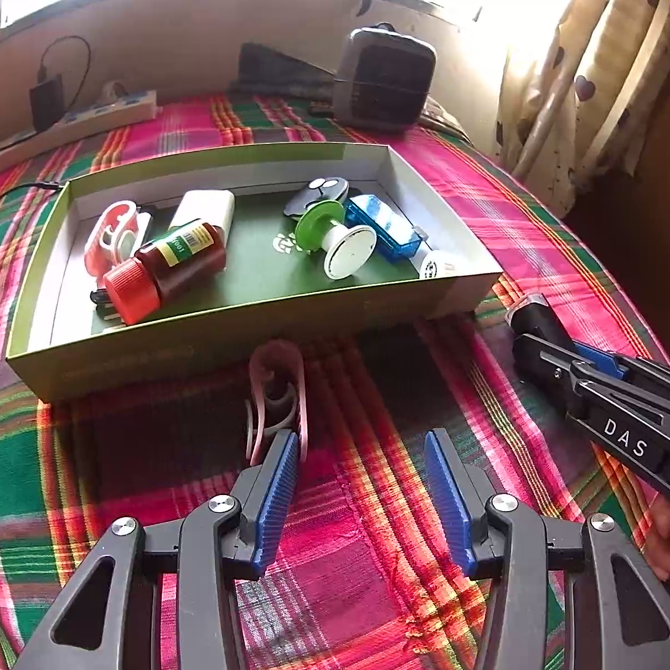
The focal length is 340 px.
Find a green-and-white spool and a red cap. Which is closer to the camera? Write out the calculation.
Green-and-white spool: at (335, 242), depth ≈ 15.9 cm
Red cap: at (133, 291), depth ≈ 11.9 cm
Depths: 11.9 < 15.9
Closer to the camera: red cap
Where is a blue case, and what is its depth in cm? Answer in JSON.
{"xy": [385, 228], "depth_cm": 19.7}
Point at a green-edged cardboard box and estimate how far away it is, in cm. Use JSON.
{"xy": [227, 355], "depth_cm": 13.3}
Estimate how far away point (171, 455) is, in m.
0.114
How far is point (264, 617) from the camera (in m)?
0.089
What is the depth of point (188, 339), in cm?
11.6
